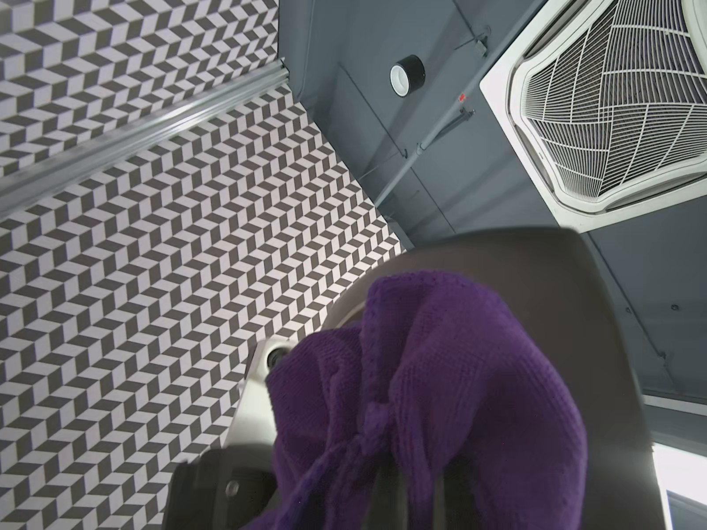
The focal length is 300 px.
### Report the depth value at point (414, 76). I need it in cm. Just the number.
134.9

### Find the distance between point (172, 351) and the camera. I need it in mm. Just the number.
595

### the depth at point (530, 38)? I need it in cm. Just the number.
83.9

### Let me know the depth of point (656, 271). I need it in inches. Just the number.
43.4

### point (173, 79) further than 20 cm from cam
Yes

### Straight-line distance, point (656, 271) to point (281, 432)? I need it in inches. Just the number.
64.6

